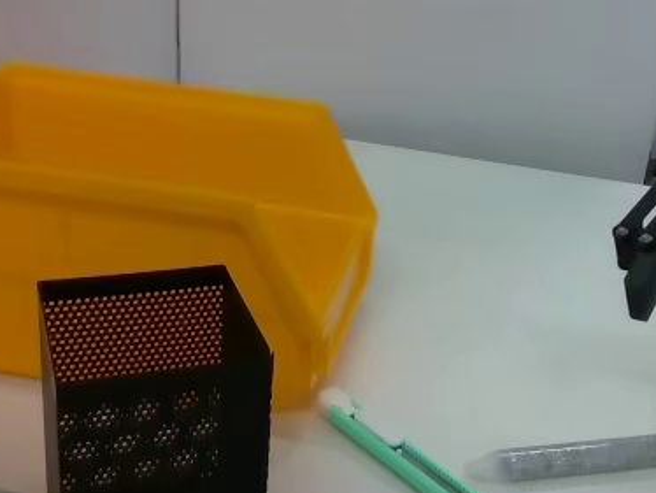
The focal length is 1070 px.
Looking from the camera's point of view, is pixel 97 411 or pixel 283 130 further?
pixel 283 130

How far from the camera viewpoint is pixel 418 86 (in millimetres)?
880

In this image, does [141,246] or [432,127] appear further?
[432,127]

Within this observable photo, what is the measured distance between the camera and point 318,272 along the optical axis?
1.940 feet

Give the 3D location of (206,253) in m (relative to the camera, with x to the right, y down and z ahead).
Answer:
(-0.054, 0.003, 0.473)

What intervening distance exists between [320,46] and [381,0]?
2.51 inches

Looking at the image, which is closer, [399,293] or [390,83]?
[399,293]

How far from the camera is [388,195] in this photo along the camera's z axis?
0.772m

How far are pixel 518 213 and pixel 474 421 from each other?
26.3 centimetres

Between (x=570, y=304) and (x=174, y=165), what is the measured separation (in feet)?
0.812

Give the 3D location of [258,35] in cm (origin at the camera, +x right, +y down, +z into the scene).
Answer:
(-5.7, -17.4, 88.5)

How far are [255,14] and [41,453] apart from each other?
0.488 meters

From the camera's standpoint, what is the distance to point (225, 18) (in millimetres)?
884

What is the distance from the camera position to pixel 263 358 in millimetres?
359

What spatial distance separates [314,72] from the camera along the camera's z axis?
2.919ft

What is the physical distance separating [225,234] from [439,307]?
0.198 meters

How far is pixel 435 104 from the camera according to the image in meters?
0.884

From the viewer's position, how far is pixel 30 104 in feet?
1.971

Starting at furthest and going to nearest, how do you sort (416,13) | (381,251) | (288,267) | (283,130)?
1. (416,13)
2. (381,251)
3. (283,130)
4. (288,267)

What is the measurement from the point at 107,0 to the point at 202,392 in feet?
1.585

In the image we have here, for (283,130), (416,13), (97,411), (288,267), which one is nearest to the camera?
(97,411)

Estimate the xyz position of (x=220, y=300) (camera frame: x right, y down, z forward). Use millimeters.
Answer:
(-43, 22, 427)

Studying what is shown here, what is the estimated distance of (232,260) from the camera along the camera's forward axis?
471mm
